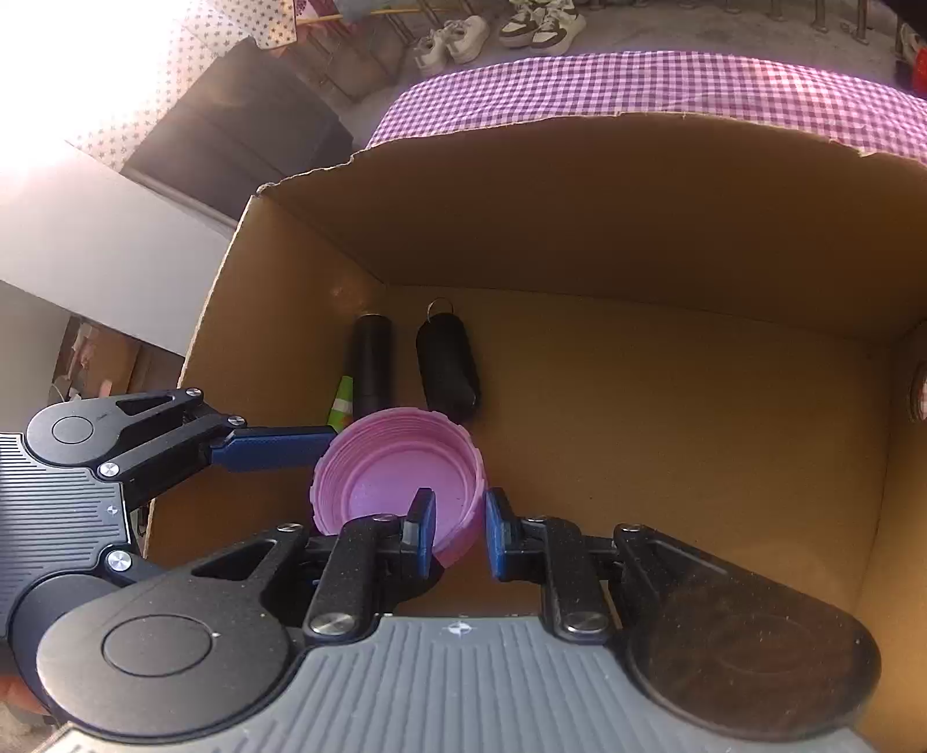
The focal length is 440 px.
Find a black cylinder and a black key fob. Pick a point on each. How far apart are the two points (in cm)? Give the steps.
Black cylinder: pixel (370, 365), depth ≈ 24.2 cm
Black key fob: pixel (448, 365), depth ≈ 21.8 cm
Gap in the image plane ≈ 4.5 cm
Depth gap = 24.2 - 21.8 = 2.4 cm
Straight-line distance = √(gap in the image plane² + depth gap²) = √(4.5² + 2.4²) = 5.1 cm
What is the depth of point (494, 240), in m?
0.18
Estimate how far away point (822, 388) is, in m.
0.14
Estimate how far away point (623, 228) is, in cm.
14.3
